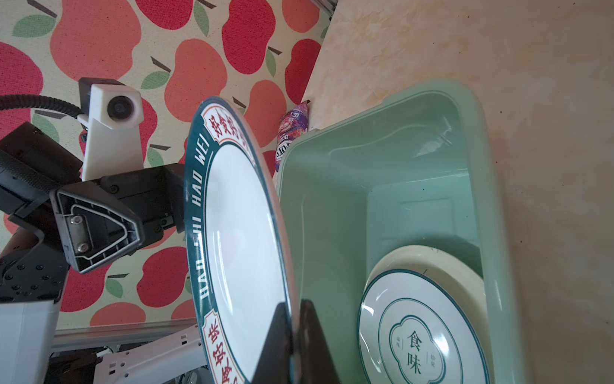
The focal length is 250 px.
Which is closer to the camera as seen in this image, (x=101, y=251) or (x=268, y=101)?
(x=101, y=251)

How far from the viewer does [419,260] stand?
0.374 meters

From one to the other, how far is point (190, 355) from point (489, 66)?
625 mm

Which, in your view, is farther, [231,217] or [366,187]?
[366,187]

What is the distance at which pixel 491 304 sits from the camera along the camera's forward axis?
169 mm

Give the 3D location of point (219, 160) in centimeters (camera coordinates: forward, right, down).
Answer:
(16.3, -5.9, -2.0)

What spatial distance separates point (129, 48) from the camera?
492 millimetres

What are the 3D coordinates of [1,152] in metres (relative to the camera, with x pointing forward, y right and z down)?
(0.199, -0.268, -0.032)

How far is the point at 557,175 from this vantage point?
0.303 m

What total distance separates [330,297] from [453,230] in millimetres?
200

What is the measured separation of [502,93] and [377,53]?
26.5 cm

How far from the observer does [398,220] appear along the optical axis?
429mm

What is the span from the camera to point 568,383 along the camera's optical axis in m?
0.273

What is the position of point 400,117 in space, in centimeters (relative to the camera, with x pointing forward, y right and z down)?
(26.6, 9.8, -7.4)

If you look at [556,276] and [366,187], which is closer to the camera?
[556,276]

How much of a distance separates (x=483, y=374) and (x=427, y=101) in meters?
0.285

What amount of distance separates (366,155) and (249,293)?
252mm

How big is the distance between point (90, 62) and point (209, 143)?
52.1cm

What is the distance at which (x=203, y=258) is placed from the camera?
8.31 inches

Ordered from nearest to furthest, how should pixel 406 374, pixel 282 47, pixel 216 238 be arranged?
pixel 216 238
pixel 406 374
pixel 282 47

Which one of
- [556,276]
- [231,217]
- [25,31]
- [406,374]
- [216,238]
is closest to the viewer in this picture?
[231,217]

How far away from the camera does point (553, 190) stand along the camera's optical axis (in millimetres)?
303

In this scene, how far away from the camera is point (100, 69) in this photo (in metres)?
0.474
